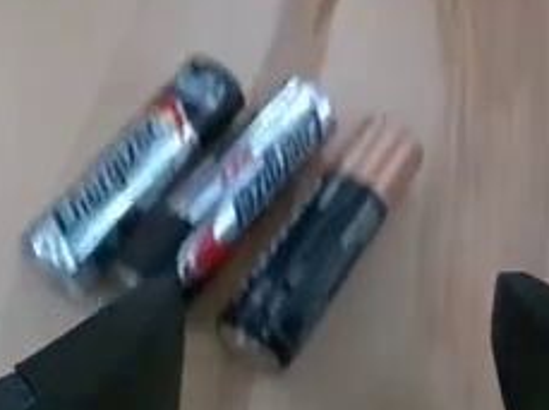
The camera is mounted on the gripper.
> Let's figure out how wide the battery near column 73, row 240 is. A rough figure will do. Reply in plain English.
Maybe 12 millimetres.
